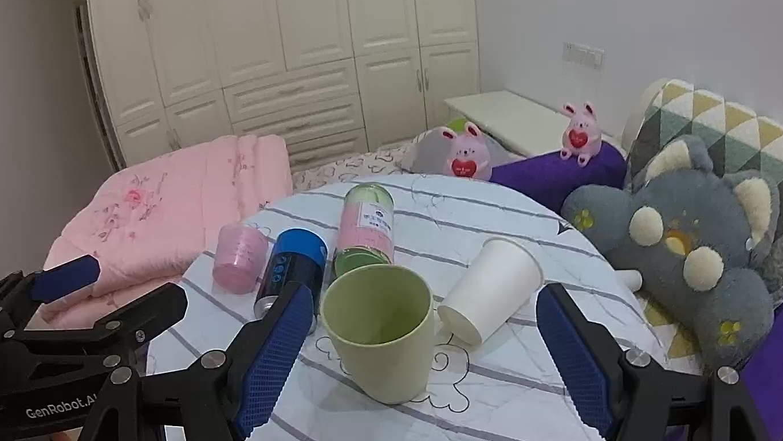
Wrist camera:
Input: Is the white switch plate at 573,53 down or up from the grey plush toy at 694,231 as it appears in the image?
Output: Up.
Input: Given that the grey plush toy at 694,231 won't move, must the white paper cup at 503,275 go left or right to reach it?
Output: Right.
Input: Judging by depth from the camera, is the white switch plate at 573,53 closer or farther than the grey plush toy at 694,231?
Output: Farther.
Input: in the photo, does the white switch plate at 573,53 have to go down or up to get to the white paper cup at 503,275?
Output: Down.
